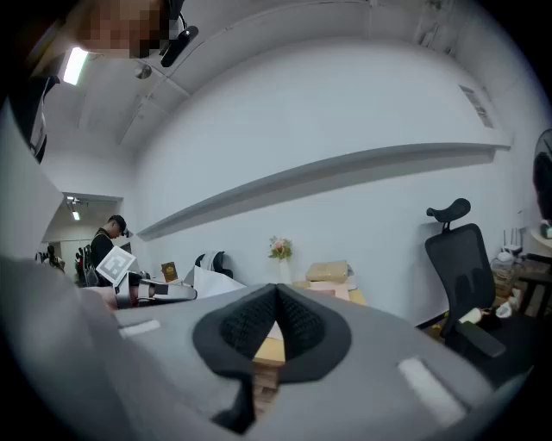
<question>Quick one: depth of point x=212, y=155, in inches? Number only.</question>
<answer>38.3</answer>
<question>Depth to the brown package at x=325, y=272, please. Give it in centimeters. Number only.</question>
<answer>65.7</answer>
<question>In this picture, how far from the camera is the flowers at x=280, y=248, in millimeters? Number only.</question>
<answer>808</answer>
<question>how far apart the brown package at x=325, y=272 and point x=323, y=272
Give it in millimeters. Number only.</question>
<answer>16</answer>
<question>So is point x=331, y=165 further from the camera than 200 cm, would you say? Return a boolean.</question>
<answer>false</answer>
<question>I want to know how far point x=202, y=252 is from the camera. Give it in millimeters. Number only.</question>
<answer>1194</answer>
